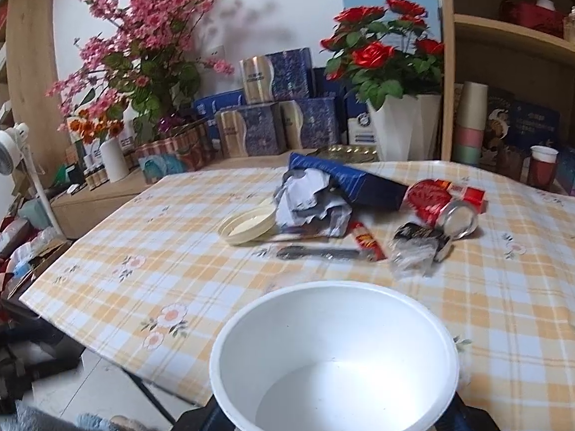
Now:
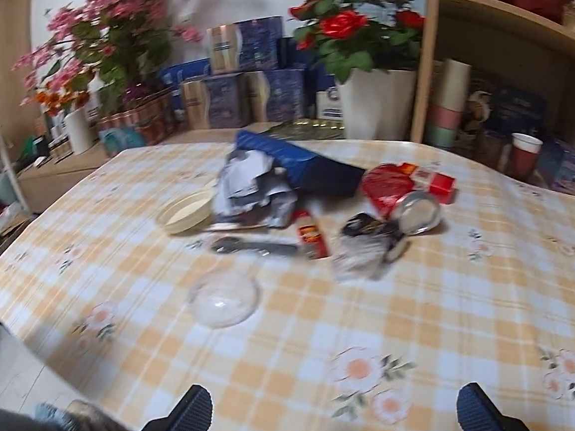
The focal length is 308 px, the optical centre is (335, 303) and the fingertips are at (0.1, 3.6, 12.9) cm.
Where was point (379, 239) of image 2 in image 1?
[429, 242]
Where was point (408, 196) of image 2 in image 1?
[449, 204]
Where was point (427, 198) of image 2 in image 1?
[465, 205]
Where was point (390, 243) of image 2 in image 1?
[438, 245]
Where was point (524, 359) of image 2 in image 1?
[561, 334]
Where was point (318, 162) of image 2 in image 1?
[369, 178]
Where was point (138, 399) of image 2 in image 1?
[217, 383]
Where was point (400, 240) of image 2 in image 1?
[446, 243]
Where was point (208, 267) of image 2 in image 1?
[277, 270]
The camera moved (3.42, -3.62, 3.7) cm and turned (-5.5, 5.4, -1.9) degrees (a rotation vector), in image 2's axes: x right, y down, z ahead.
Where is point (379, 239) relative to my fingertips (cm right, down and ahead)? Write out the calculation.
Match in image 1: (429, 242)
Lens distortion: too large to triangulate
Depth ≈ 29.7 cm
Right of the camera = (x - centre x) × depth / focal length = (379 - 335) × 29.7 / 308 = 4.2 cm
Down from the camera = (y - centre y) × depth / focal length = (239 - 303) × 29.7 / 308 = -6.2 cm
Offset = (right, down, depth) - fingertips = (4.2, -6.2, 29.7) - (0.1, 3.6, 12.9) = (4.1, -9.8, 16.8) cm
Between the fingers? no
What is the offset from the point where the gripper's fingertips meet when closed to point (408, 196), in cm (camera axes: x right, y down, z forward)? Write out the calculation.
Match in image 1: (449, 204)
Lens distortion: too large to triangulate
Depth ≈ 30.7 cm
Right of the camera ≈ 7.7 cm
Down from the camera ≈ -11.4 cm
Offset = (right, down, depth) - fingertips = (7.7, -11.4, 30.7) - (0.1, 3.6, 12.9) = (7.6, -15.0, 17.8) cm
Between the fingers? no
